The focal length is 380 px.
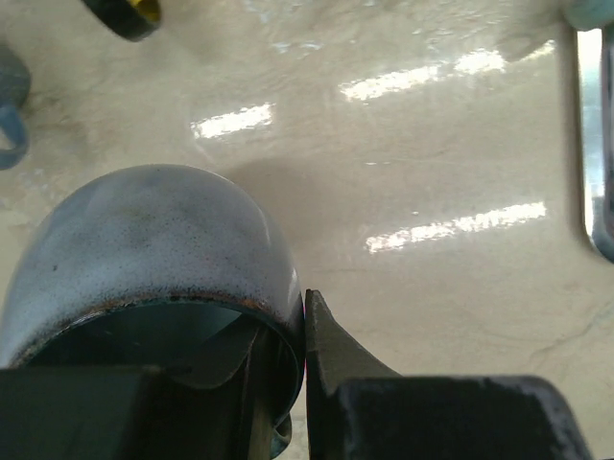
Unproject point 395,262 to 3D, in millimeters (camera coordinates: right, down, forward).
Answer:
(53, 19, 241)

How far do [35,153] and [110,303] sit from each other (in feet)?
0.660

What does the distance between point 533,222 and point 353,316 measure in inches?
5.05

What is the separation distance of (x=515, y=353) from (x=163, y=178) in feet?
0.823

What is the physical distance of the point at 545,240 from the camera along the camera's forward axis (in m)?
0.233

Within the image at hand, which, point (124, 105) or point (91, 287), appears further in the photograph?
point (124, 105)

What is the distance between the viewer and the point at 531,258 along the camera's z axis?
23.6 cm

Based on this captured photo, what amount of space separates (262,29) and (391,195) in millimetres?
121

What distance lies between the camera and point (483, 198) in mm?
228

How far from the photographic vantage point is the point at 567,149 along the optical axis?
8.53 inches

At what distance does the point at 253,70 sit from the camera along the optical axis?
215mm

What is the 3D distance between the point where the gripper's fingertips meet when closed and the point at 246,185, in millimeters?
105

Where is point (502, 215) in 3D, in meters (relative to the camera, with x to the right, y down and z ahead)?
(0.117, -0.011, 0.230)

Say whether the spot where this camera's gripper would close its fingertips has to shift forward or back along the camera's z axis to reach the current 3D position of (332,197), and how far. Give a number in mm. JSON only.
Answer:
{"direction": "forward", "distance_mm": 84}

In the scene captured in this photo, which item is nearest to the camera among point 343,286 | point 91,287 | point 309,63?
point 91,287

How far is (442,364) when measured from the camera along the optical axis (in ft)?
0.846

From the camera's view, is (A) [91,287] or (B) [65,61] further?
(B) [65,61]

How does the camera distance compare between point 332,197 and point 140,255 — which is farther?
point 332,197

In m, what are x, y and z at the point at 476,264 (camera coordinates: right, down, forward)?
(0.104, 0.020, 0.239)

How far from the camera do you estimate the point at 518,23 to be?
0.203 metres

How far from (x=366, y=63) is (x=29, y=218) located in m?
0.236

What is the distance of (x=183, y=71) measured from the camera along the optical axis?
0.711 feet

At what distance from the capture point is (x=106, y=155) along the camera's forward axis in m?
0.231

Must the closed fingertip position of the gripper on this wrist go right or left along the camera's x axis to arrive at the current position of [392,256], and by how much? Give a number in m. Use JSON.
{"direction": "right", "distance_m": 0.059}

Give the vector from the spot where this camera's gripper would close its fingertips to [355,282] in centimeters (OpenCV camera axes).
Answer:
(3.6, 0.8, 9.7)

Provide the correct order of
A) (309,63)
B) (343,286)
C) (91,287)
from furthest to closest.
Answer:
(343,286), (309,63), (91,287)
